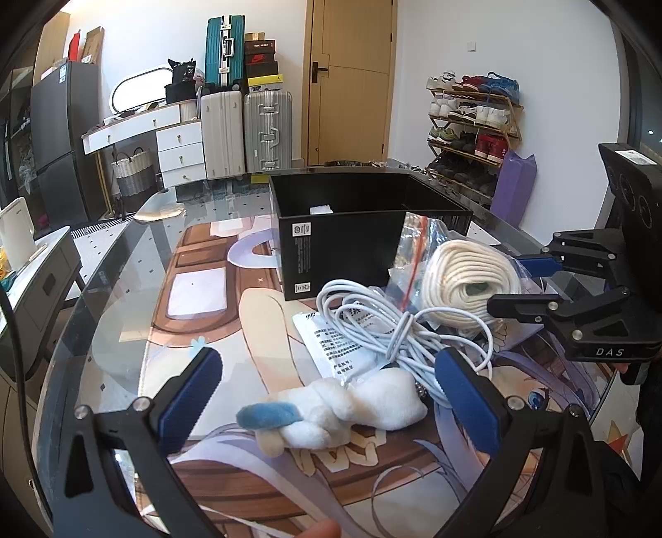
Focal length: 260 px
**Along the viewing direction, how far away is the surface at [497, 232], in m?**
Approximately 0.359 meters.

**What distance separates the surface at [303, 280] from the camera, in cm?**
Roughly 19.7 centimeters from the viewpoint.

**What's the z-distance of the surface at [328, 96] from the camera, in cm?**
Approximately 193.1 centimeters.

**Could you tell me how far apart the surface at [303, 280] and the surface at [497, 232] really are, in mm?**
My estimate is 354 millimeters.

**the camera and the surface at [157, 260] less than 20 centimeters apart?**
No.

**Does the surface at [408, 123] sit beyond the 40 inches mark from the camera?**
Yes.

